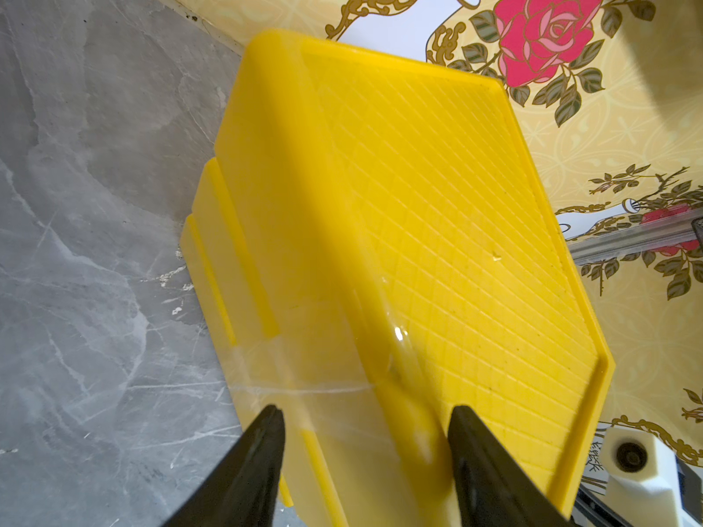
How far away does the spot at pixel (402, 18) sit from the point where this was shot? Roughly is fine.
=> 33 cm or so.
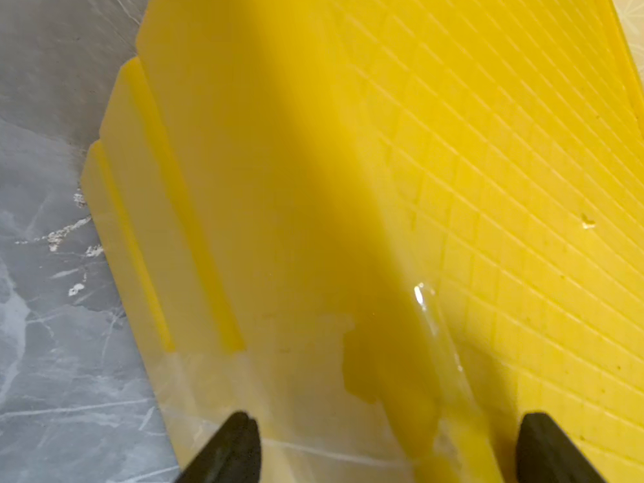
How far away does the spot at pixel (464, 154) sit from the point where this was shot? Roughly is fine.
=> 10 cm or so.
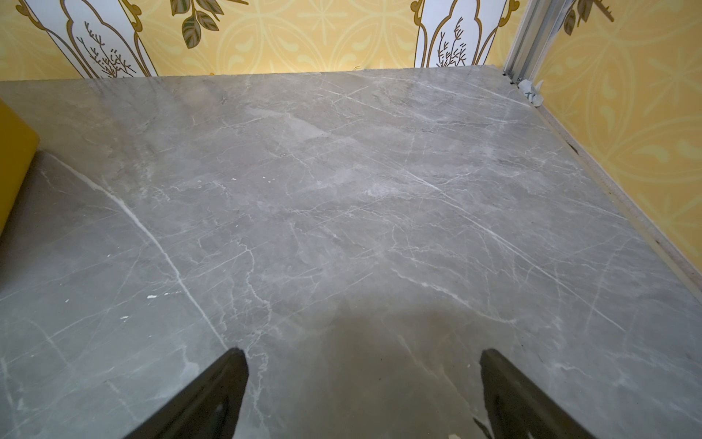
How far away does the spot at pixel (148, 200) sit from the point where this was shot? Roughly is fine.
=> 23 cm or so.
